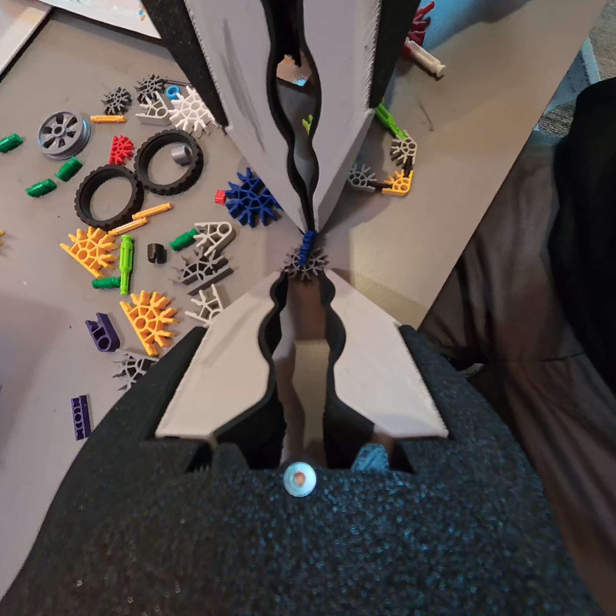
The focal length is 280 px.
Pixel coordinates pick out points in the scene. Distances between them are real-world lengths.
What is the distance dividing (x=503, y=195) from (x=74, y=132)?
0.347 meters

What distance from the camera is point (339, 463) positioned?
13.5cm

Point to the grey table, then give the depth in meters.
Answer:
(28, 347), 0.167 meters

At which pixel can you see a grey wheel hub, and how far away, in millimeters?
(62,134), 189 millimeters

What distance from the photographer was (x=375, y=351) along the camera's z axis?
0.085 m

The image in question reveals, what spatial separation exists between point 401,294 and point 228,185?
0.123 m

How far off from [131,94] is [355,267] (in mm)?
207

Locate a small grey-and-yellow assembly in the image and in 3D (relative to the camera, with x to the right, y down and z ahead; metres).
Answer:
(399, 171), at (0.053, -0.079, 0.159)

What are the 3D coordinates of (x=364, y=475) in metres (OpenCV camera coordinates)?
(0.010, 0.031, 0.052)

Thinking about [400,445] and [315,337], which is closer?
[400,445]

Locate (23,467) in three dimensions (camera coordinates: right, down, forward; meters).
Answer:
(-0.156, 0.087, 0.153)

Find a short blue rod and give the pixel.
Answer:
(307,245)

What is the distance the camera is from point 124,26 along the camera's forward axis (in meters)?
0.194

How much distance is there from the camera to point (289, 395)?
0.144m

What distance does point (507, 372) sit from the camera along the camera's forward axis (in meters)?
0.232

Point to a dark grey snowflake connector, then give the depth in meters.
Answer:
(306,265), 0.154 meters

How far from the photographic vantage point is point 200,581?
0.134ft

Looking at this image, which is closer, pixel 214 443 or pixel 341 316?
pixel 214 443

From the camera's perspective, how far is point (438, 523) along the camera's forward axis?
0.153 feet

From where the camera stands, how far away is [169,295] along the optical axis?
0.533 feet

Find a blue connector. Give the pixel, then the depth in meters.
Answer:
(252, 197), 0.161 meters

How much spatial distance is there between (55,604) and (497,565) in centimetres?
6.3

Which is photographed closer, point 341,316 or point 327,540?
point 327,540
